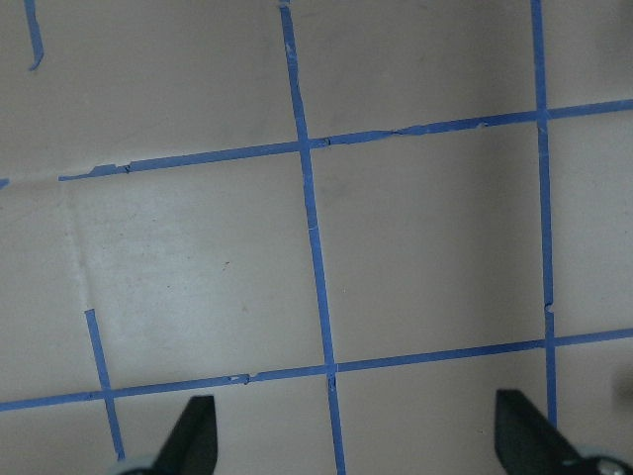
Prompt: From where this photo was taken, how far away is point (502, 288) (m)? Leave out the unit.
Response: 0.485

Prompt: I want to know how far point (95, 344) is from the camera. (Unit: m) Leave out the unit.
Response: 0.497

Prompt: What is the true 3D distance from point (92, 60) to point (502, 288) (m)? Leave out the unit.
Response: 0.473

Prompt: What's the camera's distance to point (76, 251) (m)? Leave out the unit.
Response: 0.479

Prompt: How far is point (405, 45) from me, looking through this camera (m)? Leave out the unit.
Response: 0.443

